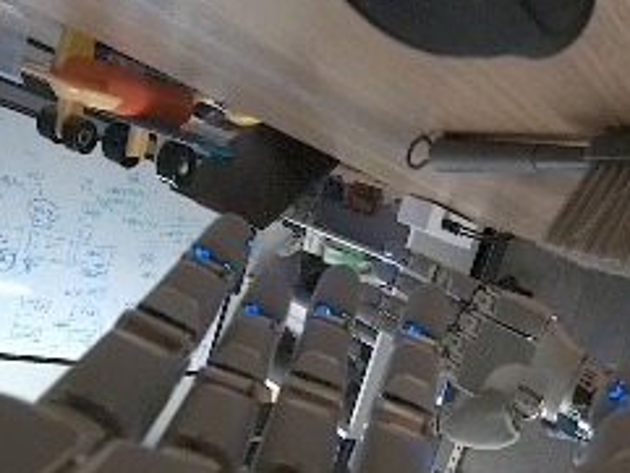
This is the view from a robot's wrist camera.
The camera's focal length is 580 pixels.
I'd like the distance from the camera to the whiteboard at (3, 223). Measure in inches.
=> approx. 81.5 in
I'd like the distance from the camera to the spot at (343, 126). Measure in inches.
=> approx. 22.9 in
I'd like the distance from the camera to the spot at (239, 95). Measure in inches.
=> approx. 25.3 in
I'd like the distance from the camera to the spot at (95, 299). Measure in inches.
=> approx. 89.0 in
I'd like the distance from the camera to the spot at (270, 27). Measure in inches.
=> approx. 14.1 in
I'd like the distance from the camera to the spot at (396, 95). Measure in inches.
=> approx. 15.3 in
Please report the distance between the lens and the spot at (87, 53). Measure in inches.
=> approx. 30.4 in
